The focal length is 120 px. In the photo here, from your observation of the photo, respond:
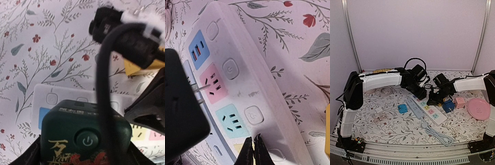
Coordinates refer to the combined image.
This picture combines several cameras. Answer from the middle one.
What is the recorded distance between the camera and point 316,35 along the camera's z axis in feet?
0.251

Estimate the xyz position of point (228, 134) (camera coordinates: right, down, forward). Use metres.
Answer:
(-0.021, 0.057, 0.118)

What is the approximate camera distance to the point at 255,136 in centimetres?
9.2

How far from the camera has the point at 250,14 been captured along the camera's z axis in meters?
0.105

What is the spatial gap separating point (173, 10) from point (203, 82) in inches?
9.43

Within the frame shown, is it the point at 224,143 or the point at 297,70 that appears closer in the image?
the point at 297,70

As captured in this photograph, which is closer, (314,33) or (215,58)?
(314,33)

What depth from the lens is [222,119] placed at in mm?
116

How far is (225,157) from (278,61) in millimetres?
144

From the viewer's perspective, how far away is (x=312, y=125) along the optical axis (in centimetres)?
9.3

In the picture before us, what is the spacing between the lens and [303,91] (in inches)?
3.66

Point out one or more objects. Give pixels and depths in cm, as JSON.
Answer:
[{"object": "pink socket", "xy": [212, 84], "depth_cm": 11.2}, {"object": "strip", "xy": [244, 89], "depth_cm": 9.0}, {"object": "plug", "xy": [165, 103], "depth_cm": 4.4}]

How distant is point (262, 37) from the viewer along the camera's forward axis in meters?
0.105

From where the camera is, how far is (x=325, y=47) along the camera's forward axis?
75 millimetres

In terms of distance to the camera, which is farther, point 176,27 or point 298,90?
point 176,27

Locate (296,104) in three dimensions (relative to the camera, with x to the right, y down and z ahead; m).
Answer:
(0.044, 0.021, 0.099)

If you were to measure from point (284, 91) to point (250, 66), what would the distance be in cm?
4.1

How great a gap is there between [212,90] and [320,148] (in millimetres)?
127
